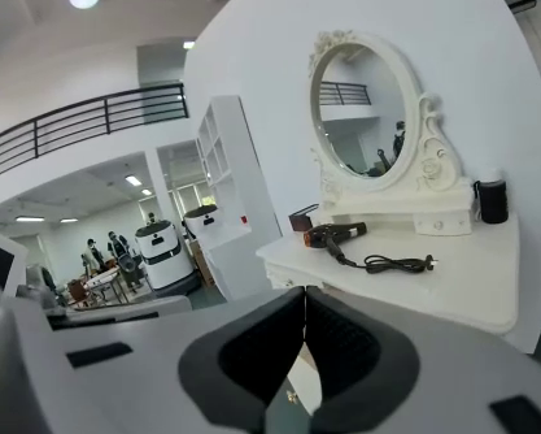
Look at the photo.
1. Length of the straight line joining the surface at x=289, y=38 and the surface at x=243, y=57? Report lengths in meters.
0.63 m
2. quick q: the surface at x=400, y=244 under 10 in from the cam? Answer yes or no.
no
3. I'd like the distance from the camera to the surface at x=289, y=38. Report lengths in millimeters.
805 mm
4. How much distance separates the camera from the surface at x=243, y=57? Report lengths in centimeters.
127 cm
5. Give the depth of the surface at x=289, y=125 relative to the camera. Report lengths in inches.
43 in
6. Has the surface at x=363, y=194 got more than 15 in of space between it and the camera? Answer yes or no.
yes
